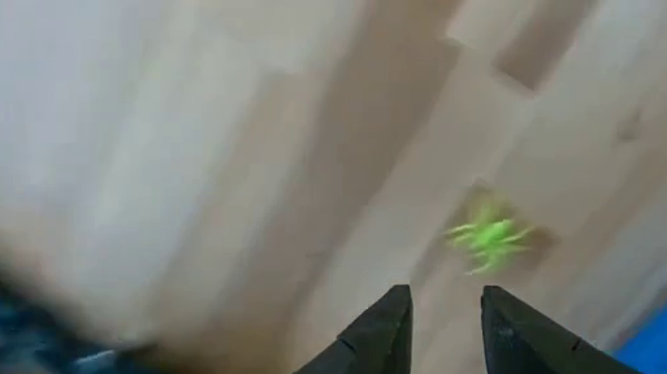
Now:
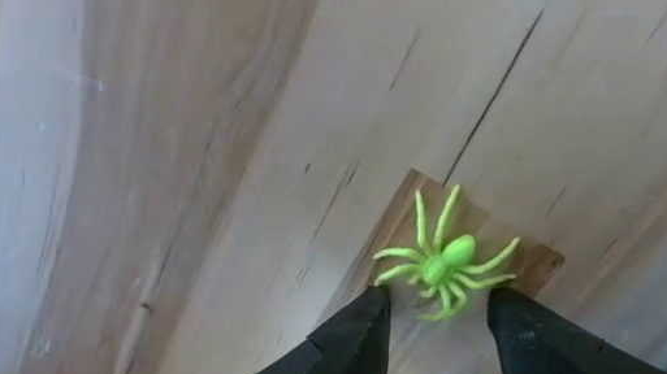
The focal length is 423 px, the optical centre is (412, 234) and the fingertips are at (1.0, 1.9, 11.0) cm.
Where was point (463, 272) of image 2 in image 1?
[501, 240]
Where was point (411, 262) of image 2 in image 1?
[473, 232]
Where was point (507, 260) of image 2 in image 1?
[528, 235]
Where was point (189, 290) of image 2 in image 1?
[339, 246]
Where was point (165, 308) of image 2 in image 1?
[324, 255]
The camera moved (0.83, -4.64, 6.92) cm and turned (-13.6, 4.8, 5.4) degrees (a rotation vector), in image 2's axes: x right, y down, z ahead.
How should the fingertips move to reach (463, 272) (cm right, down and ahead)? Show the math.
In image 1: (501, 240)
Lens distortion: small
Without the rotation = (501, 240) rotated by (13.6, -4.8, -5.4) degrees = (462, 132)
Parallax in y = 132 - 272 = -140 px
Pixels from centre = 132 - 234 = -102 px
Depth = (focal length * move down - pixels from centre * move ahead) / parallax = (423 * (-4.64) - (-102) * 6.92) / (-140) = (-1962.72 - (-705.84)) / (-140) = -1256.88 / (-140) = 9.0 cm
Right of the camera = (x - centre x) * depth / focal length = (463 - 412) * 9.0 / 423 = 1.1 cm
Down from the camera = (y - centre y) * depth / focal length = (272 - 234) * 9.0 / 423 = 0.8 cm
Offset = (right, down, depth) - fingertips = (1.1, 0.8, 9.0) - (1.0, 1.9, 11.0) = (0.1, -1.1, -2.0) cm
Between the fingers? maybe
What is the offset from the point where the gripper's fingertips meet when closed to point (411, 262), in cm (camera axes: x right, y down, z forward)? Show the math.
In image 1: (473, 232)
Lens distortion: small
Without the rotation = (473, 232) rotated by (13.6, -4.8, -5.4) degrees = (433, 126)
Parallax in y = 126 - 262 = -136 px
Pixels from centre = 126 - 234 = -108 px
Depth = (focal length * move down - pixels from centre * move ahead) / parallax = (423 * (-4.64) - (-108) * 6.92) / (-136) = (-1962.72 - (-747.36)) / (-136) = -1215.36 / (-136) = 8.9 cm
Right of the camera = (x - centre x) * depth / focal length = (411 - 412) * 8.9 / 423 = 0.0 cm
Down from the camera = (y - centre y) * depth / focal length = (262 - 234) * 8.9 / 423 = 0.6 cm
Offset = (right, down, depth) - fingertips = (0.0, 0.6, 8.9) - (1.0, 1.9, 11.0) = (-1.0, -1.3, -2.1) cm
Between the fingers? no
